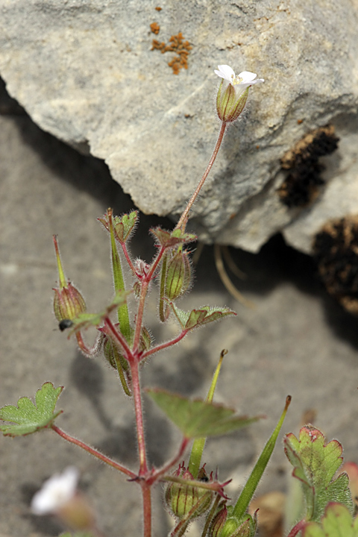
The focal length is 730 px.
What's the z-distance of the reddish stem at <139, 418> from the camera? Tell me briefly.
Somewhere near 11.9 cm.
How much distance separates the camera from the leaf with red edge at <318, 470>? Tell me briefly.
Depth: 12.8 cm.
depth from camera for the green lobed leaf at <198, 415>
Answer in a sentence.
It's 10.4 cm away.
